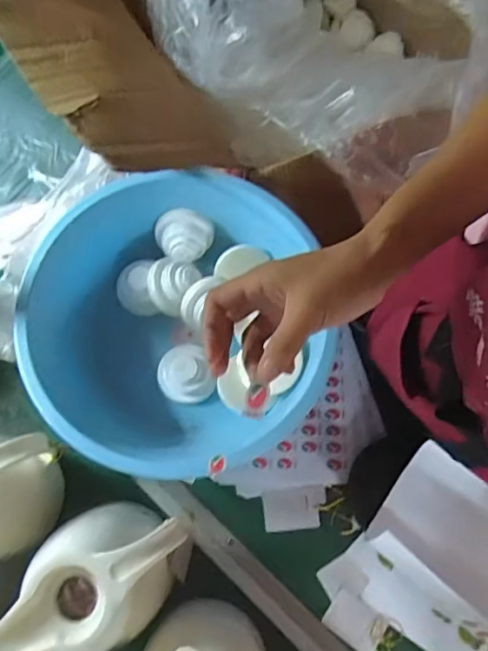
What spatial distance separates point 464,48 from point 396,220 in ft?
3.03

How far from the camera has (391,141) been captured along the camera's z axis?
2.409ft

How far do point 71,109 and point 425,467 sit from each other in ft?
2.02

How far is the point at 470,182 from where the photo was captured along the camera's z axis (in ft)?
1.20

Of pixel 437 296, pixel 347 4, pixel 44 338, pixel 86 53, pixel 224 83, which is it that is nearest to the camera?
pixel 437 296

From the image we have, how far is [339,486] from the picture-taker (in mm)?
673

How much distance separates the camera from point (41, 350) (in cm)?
58.7

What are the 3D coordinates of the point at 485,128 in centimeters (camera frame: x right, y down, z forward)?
(17.4, -14.2, 36.6)

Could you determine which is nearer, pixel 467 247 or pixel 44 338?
pixel 467 247

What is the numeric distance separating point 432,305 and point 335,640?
42.8 cm

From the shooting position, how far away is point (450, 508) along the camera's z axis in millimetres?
626

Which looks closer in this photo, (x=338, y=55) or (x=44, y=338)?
(x=44, y=338)

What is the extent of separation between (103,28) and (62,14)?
0.06 m

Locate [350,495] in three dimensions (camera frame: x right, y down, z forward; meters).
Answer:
(0.141, 0.224, 0.672)

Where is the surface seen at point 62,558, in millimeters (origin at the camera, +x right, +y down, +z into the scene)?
(-170, 218, 476)

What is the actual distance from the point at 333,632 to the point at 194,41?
0.81 m

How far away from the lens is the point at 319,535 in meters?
0.66

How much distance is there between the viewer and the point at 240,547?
0.66 meters

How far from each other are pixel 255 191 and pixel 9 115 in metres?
0.48

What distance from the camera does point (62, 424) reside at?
21.70 inches

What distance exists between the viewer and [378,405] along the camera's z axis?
2.319 feet

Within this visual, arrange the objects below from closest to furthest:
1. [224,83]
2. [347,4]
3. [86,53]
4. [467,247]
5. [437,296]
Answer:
[467,247] → [437,296] → [86,53] → [224,83] → [347,4]

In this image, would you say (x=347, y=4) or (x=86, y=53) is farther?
(x=347, y=4)
